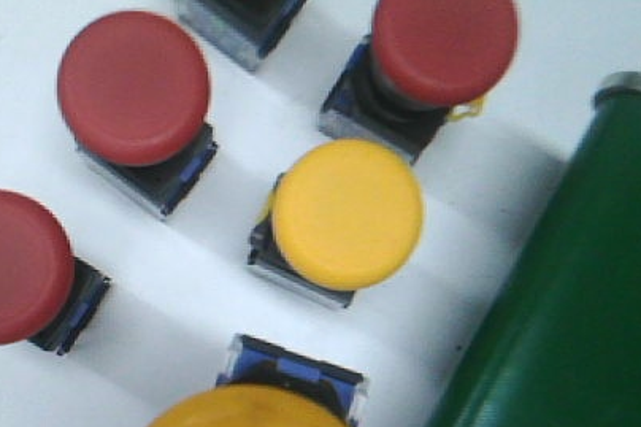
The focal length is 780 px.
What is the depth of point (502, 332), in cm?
20.8
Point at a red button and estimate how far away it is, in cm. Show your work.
Location: (135, 84)
Edges: (133, 11), (133, 165)
Size in the image = 165 - 11 = 154 px
Actual size ~ 3.8 cm
Distance from the camera = focal length * actual size / size in the image = 780 * 3.8 / 154 = 19.2 cm
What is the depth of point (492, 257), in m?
0.276
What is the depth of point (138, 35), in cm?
19.6
